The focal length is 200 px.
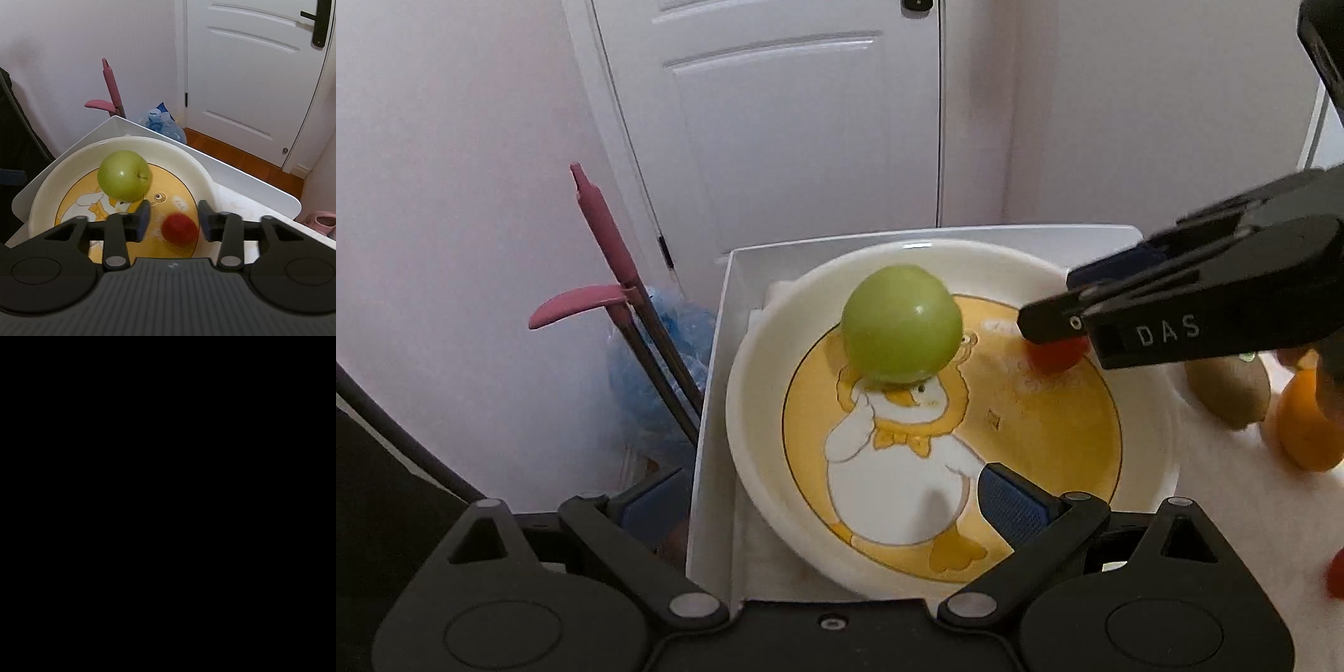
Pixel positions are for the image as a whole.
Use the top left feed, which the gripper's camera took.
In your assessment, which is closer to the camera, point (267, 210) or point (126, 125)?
point (267, 210)

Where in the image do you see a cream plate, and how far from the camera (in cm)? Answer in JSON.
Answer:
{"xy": [46, 185], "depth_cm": 19.5}

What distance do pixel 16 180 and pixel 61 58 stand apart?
1.891ft

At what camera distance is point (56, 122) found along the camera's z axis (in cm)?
64.5

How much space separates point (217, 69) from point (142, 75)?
42.4 centimetres

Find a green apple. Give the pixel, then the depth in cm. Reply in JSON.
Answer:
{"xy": [124, 174], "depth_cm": 18.2}

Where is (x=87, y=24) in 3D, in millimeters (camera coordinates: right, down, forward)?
(-304, -525, 531)

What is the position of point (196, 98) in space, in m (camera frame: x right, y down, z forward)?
(0.188, -0.456, 1.217)

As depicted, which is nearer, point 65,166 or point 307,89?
point 65,166

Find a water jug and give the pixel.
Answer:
[167, 128]

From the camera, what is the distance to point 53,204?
0.656 ft

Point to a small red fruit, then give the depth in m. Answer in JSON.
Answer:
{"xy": [180, 229], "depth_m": 0.169}

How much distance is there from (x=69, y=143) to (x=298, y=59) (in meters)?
1.109

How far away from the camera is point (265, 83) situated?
86.7cm

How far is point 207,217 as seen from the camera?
10.7cm

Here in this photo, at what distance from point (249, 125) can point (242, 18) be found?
0.641 metres

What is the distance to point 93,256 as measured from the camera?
0.168 meters

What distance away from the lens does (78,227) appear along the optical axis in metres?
0.080

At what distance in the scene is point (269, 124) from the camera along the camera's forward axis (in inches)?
40.05

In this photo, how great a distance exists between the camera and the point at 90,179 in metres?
0.233

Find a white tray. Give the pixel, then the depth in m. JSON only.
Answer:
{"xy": [248, 178], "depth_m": 0.194}

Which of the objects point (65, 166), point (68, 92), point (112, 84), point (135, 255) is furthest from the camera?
point (68, 92)
